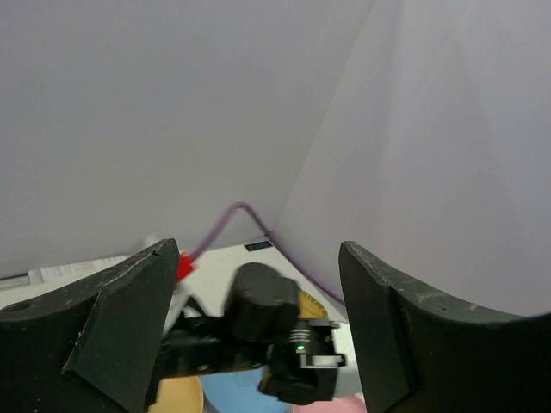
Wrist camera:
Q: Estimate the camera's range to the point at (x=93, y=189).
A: Its depth is about 715 millimeters.
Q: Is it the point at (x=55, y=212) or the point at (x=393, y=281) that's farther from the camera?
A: The point at (x=55, y=212), by depth.
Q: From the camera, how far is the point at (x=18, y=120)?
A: Maybe 558 millimeters.
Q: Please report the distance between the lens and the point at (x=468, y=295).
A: I'd say 762 millimeters.
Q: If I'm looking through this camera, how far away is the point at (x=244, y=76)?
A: Close to 769 millimeters.
